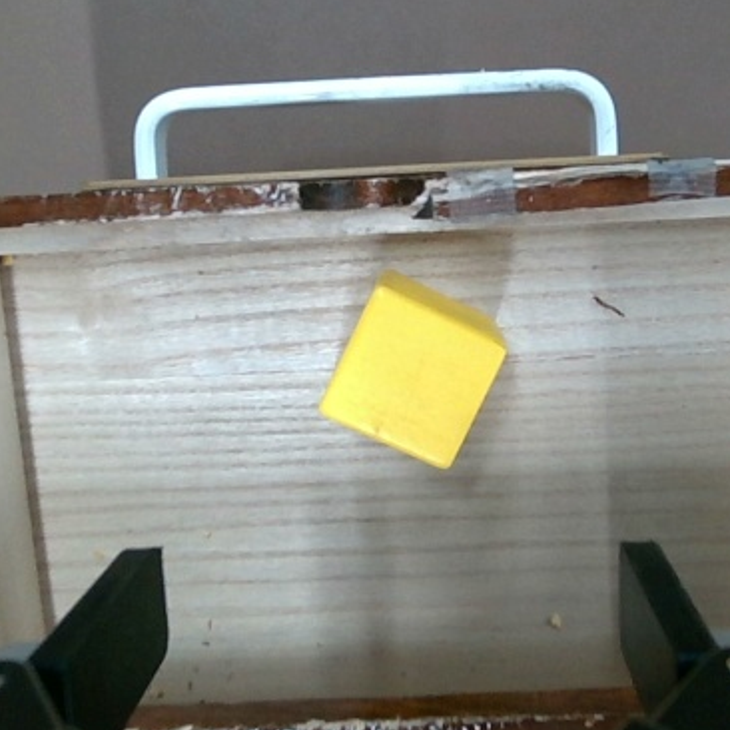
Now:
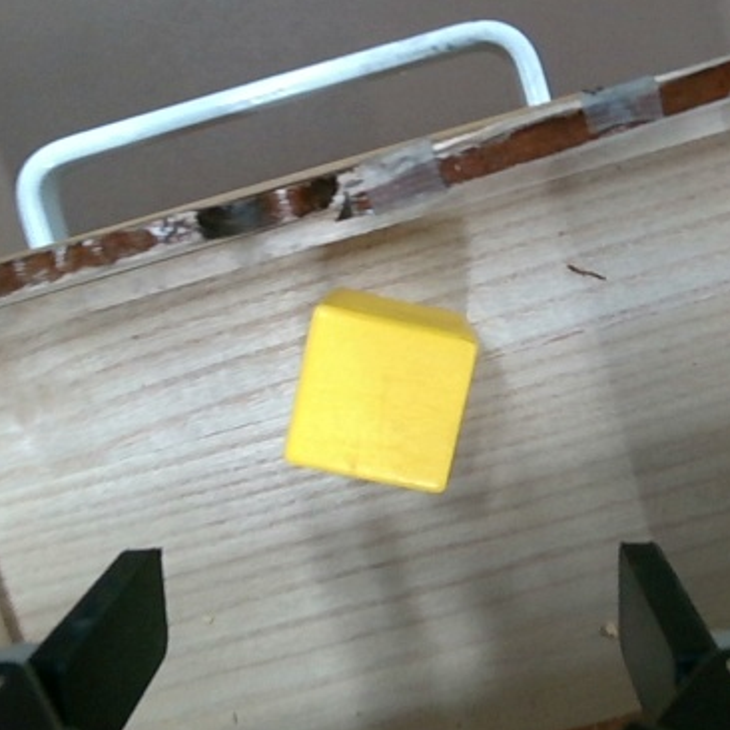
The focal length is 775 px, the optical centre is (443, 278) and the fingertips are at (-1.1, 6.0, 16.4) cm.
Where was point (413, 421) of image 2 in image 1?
[436, 403]
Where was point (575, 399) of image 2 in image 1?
[572, 414]
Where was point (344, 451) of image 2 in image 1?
[371, 416]
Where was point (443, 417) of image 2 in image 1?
[463, 406]
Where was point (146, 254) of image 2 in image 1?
[249, 210]
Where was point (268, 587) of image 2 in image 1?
[265, 517]
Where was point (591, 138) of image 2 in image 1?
[649, 200]
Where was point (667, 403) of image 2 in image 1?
[651, 436]
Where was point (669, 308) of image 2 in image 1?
[673, 353]
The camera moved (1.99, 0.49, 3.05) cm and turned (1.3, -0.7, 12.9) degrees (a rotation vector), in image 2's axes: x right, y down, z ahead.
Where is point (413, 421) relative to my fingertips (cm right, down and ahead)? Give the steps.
Same point in image 1: (436, 403)
Lens distortion: small
With the camera's turn undone = (436, 403) rotated by (-1.3, 0.7, -12.9) degrees = (476, 418)
Shift in x = 476 - 413 = 63 px
Pixels from centre = 476 - 443 = 33 px
Depth = (focal length * move right - pixels from centre * move ahead) / shift = (775 * 1.99 - 33 * 3.05) / 63 = (1542.25 - 100.65) / 63 = 1441.6 / 63 = 22.9 cm
Right of the camera = (x - centre x) * depth / focal length = (413 - 443) * 22.9 / 775 = -0.9 cm
Down from the camera = (y - centre y) * depth / focal length = (421 - 278) * 22.9 / 775 = 4.2 cm
From the fingertips = (right, down, depth) - fingertips = (-0.9, 4.2, 22.9) - (-1.1, 6.0, 16.4) = (0.2, -1.8, 6.5) cm
Is that point where the fingertips would close? no
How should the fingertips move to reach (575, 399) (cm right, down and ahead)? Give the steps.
Same point in image 1: (572, 414)
Lens distortion: small
With the camera's turn undone = (572, 414) rotated by (-1.3, 0.7, -12.9) degrees = (611, 399)
Shift in x = 611 - 575 = 36 px
Pixels from centre = 611 - 443 = 168 px
Depth = (focal length * move right - pixels from centre * move ahead) / shift = (775 * 1.99 - 168 * 3.05) / 36 = (1542.25 - 512.4) / 36 = 1029.85 / 36 = 28.6 cm
Right of the camera = (x - centre x) * depth / focal length = (575 - 443) * 28.6 / 775 = 4.9 cm
Down from the camera = (y - centre y) * depth / focal length = (399 - 278) * 28.6 / 775 = 4.5 cm
From the fingertips = (right, down, depth) - fingertips = (4.9, 4.5, 28.6) - (-1.1, 6.0, 16.4) = (6.0, -1.5, 12.2) cm
Is that point where the fingertips would close? no
